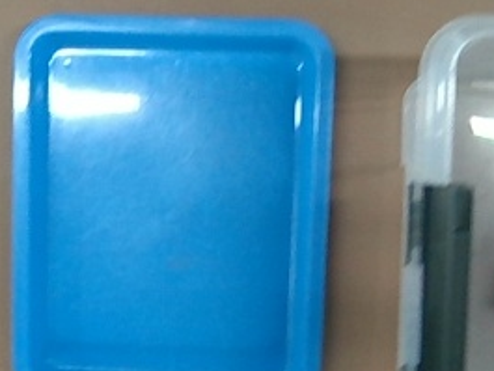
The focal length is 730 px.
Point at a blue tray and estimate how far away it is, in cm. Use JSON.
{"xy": [172, 138], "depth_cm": 62.8}
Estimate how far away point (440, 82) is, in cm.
44.9
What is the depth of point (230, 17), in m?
0.596
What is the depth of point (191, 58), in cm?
61.9
